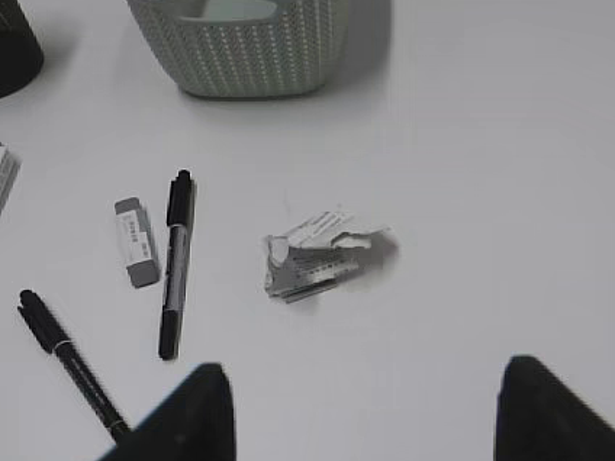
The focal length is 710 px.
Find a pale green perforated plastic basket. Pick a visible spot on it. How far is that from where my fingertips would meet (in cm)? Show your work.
Where the fingertips would meet: pixel (367, 414), depth ≈ 12.1 cm
Pale green perforated plastic basket: pixel (244, 35), depth ≈ 46.0 cm
Ahead = object depth - fingertip depth = 46.0 - 12.1 = 33.9 cm
Right of the fingertips ≈ -8.2 cm
Down from the fingertips ≈ -17.4 cm
Straight-line distance = sqrt(ahead^2 + right^2 + down^2) = sqrt(33.9^2 + (-8.2)^2 + (-17.4)^2) = 39.0 cm
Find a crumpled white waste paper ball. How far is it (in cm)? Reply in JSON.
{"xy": [318, 252], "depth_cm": 40.9}
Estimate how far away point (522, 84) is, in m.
0.51
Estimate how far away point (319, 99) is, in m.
0.51
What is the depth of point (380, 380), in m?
0.37
